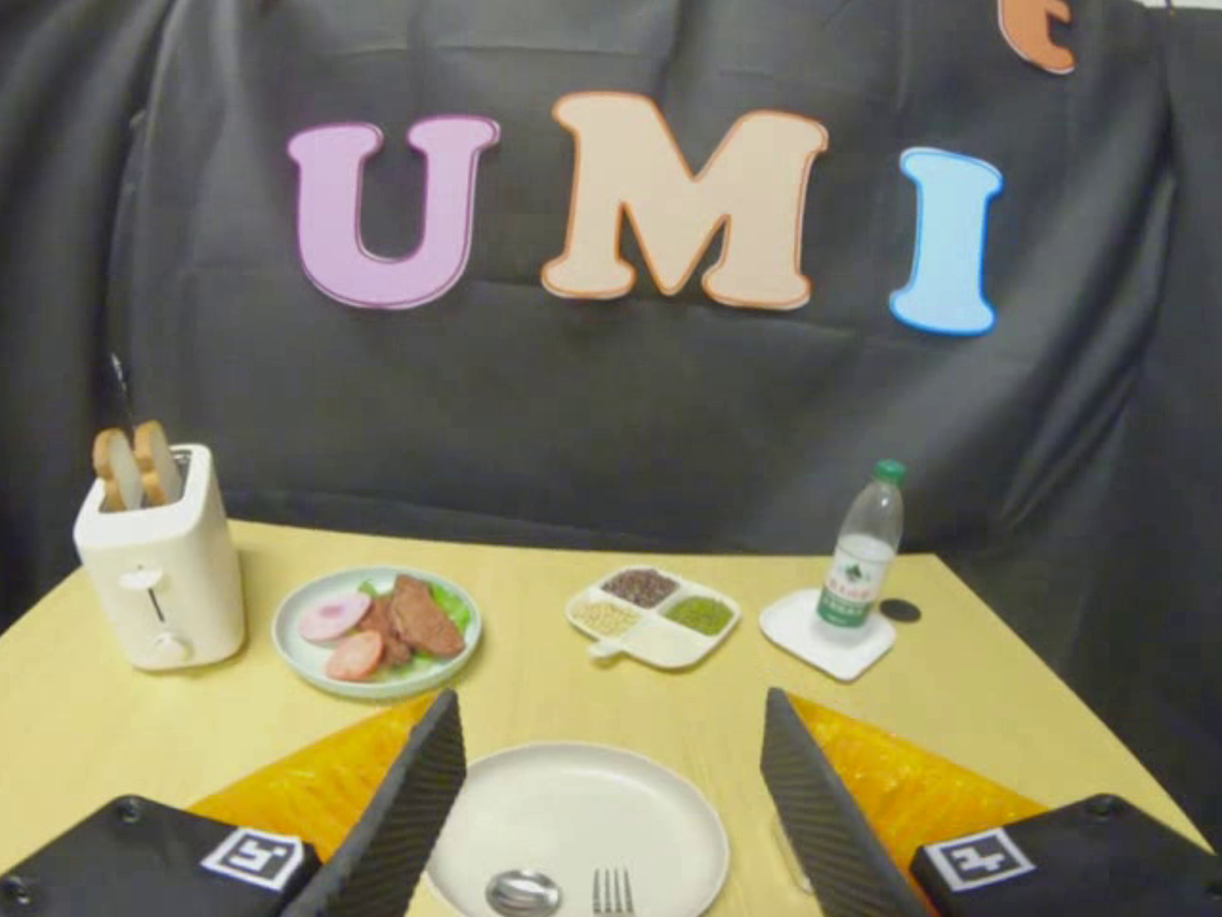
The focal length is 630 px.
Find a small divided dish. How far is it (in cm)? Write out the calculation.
Position in the image: (642, 612)
Opposite edges: (569, 600), (730, 631)
Apparent size = √((730 − 569)² + (631 − 600)²) = 164 px
True size ≈ 17.7 cm
Distance from the camera = focal length × true size ÷ apparent size = 630 × 17.7 ÷ 164 = 68.0 cm
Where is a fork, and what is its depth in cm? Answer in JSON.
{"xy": [615, 904], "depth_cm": 30.2}
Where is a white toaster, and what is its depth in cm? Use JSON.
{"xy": [157, 554], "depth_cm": 38.8}
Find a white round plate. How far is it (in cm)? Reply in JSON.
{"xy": [421, 675], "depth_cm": 50.0}
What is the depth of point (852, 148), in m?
0.759
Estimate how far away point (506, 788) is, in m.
0.393
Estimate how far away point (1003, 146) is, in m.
0.753
